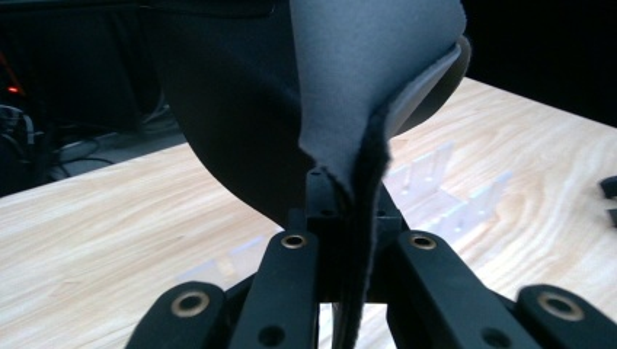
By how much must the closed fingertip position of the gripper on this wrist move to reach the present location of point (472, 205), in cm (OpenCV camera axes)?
(13.2, 2.0, 16.1)

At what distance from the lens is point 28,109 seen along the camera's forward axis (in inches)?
54.21

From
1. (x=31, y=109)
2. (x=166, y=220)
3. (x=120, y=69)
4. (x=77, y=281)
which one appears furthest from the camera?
(x=31, y=109)

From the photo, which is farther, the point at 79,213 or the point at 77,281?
the point at 79,213

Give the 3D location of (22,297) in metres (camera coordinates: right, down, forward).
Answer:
(-0.245, 0.103, 0.266)

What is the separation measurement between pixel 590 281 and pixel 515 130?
272mm

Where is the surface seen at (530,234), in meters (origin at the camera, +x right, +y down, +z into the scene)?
(0.226, 0.060, 0.319)

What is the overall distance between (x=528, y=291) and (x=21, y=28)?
69.60 inches

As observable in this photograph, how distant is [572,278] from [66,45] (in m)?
1.67

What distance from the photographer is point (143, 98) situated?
1.47 meters

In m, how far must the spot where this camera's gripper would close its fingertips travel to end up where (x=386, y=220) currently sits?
0.03

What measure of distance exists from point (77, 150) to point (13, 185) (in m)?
0.43

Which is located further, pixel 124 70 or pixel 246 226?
pixel 124 70

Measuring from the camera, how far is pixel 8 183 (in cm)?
110.0

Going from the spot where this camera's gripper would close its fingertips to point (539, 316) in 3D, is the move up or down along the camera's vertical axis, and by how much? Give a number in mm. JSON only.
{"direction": "down", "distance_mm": 18}

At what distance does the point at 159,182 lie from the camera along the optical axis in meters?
0.39

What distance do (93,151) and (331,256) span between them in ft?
5.84

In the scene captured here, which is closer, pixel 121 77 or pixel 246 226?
pixel 246 226

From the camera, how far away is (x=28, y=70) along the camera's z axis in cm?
133.1

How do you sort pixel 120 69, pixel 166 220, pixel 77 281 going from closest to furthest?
pixel 77 281, pixel 166 220, pixel 120 69

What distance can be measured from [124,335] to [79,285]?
7.3cm

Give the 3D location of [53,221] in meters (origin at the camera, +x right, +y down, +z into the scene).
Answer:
(-0.275, 0.049, 0.334)

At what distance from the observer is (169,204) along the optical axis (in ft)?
1.17

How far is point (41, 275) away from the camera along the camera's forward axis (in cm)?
28.2

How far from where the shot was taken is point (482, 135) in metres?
0.47

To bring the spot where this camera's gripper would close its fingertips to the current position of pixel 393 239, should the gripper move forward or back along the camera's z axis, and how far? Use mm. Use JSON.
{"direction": "back", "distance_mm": 34}

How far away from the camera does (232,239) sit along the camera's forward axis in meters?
0.32
